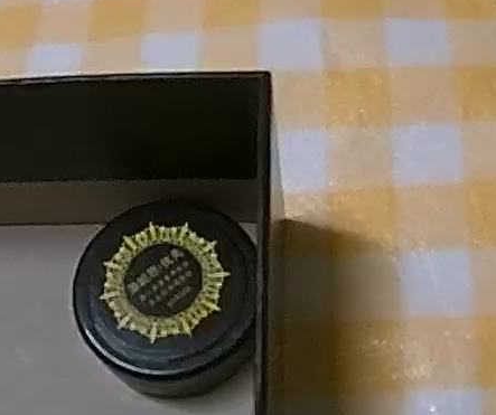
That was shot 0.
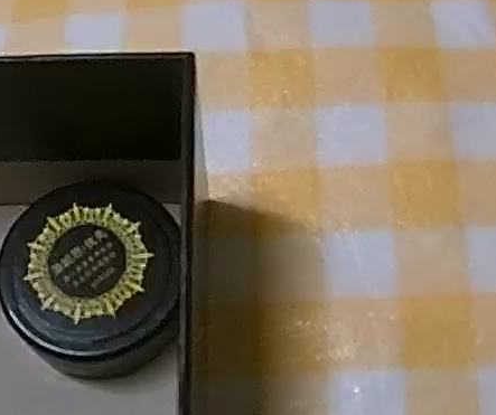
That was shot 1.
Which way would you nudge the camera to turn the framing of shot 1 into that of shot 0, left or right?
Left.
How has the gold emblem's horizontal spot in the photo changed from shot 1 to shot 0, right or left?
Right.
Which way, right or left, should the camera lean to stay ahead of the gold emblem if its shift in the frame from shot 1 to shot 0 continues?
Right.
